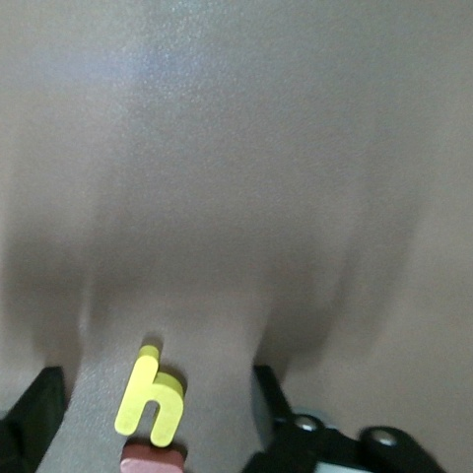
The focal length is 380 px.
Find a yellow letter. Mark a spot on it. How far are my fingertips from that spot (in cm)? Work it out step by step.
Where the fingertips would meet: at (158, 376), depth ≈ 16.4 cm
Yellow letter: at (149, 384), depth ≈ 14.1 cm
Ahead = object depth - fingertip depth = 14.1 - 16.4 = -2.3 cm
Right of the fingertips ≈ -0.2 cm
Down from the fingertips ≈ -0.5 cm
Distance = √(ahead² + right² + down²) = √((-2.3)² + (-0.2)² + (-0.5)²) = 2.4 cm
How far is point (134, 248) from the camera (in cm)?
14.0
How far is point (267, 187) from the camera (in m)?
0.137
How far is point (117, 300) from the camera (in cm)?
14.3
